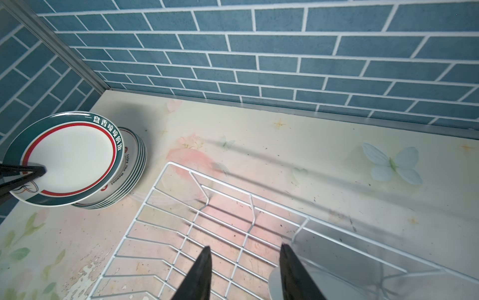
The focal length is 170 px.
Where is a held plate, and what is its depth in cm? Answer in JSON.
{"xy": [69, 158], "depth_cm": 36.1}
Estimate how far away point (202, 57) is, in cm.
42.5
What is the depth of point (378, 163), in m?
0.358
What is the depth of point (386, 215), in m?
0.316
